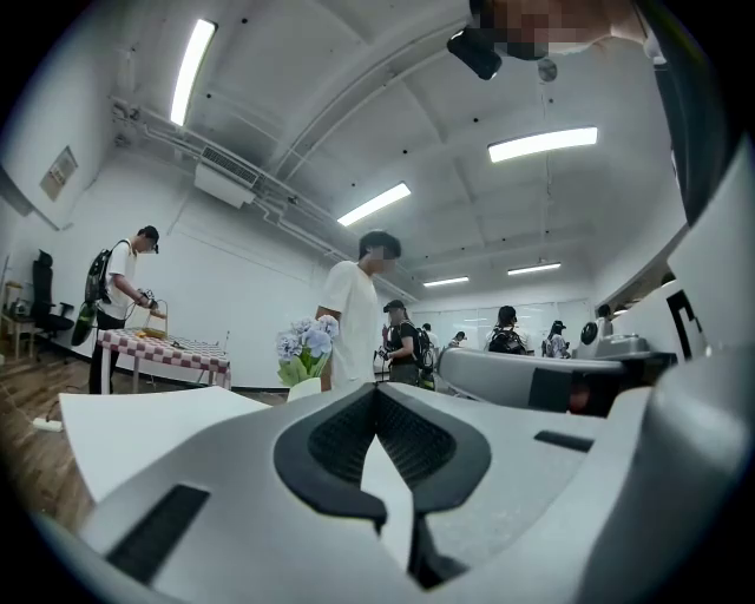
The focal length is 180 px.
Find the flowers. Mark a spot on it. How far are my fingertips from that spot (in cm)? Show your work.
Where the fingertips would meet: pixel (388, 380), depth ≈ 11.0 cm
Flowers: pixel (303, 343), depth ≈ 29.1 cm
Forward = object depth - fingertip depth = 29.1 - 11.0 = 18.1 cm
Right of the fingertips ≈ -13.3 cm
Down from the fingertips ≈ 2.4 cm
Distance = √(forward² + right² + down²) = √(18.1² + (-13.3)² + 2.4²) = 22.6 cm
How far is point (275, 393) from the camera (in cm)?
260.4
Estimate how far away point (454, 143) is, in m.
1.80
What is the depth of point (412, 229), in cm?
378.0
